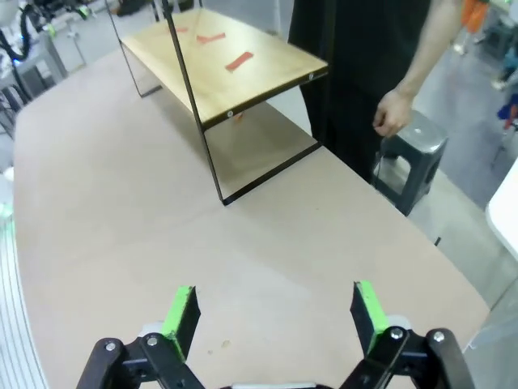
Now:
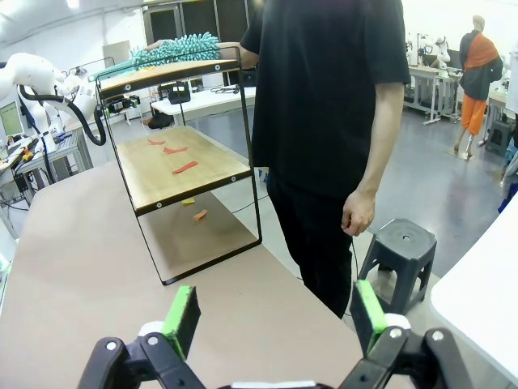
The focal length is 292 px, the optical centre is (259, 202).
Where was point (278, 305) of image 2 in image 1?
[362, 219]
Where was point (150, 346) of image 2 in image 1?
on the gripper
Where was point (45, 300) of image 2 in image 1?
[72, 251]
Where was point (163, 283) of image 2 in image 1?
[224, 202]
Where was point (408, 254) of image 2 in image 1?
[422, 149]
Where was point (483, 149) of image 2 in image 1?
[479, 48]
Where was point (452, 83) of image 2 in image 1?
out of view
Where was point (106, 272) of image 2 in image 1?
[141, 198]
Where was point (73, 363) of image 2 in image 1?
[139, 328]
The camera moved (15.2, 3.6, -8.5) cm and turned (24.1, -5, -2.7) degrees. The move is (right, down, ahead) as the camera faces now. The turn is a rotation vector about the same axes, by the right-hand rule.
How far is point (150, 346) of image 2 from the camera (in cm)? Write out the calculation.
Same point in image 1: it moves with the camera, so can't triangulate
Estimated depth ≈ 9.2 cm
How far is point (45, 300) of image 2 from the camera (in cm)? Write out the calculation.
Same point in image 1: (72, 251)
Lens distortion: too large to triangulate
Estimated depth ≈ 46.3 cm
